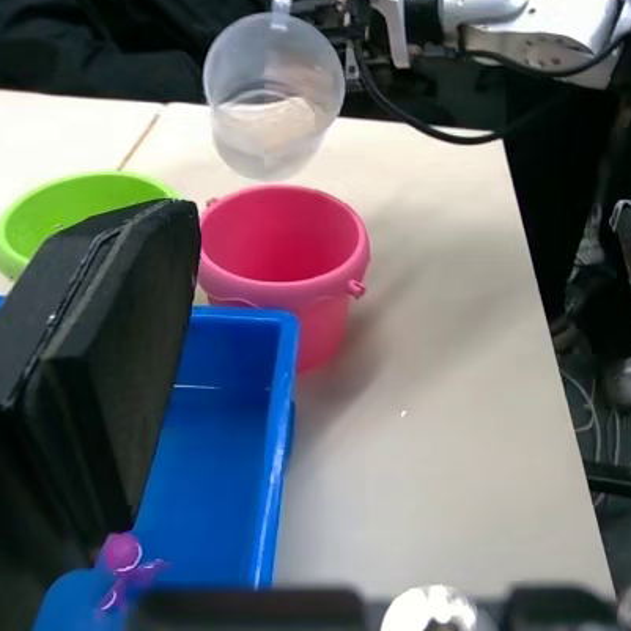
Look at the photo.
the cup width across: 9.9 centimeters
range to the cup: 41.1 centimeters
